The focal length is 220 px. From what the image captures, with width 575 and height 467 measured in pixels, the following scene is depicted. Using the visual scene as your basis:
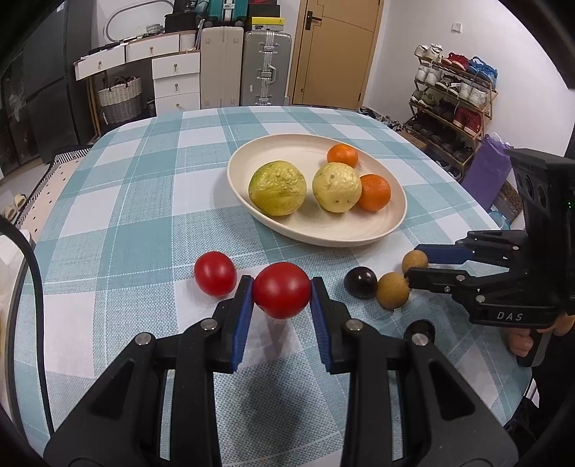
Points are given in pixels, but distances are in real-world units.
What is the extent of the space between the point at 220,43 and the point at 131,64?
830mm

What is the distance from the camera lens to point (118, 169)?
0.941 ft

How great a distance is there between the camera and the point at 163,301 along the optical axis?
164 mm

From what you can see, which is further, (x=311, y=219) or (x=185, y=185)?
(x=185, y=185)

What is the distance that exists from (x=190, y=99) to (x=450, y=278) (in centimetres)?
198.3

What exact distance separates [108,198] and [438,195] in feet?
1.785

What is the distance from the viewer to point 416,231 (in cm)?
25.2

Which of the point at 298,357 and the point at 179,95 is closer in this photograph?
the point at 298,357

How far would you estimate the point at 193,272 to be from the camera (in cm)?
18.9

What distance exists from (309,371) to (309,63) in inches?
105.37

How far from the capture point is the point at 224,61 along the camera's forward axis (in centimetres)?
136.1

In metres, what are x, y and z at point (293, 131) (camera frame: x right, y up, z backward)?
(0.023, 0.189, -0.419)

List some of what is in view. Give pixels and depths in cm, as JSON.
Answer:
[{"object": "red tomato", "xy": [281, 289], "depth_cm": 10.1}]

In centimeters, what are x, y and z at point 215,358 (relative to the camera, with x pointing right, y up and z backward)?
(-2.2, -4.4, -6.1)

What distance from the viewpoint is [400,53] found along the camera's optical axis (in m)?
1.682

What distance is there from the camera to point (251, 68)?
4.723 ft

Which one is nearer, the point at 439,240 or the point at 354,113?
the point at 439,240

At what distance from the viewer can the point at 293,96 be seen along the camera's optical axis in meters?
2.248
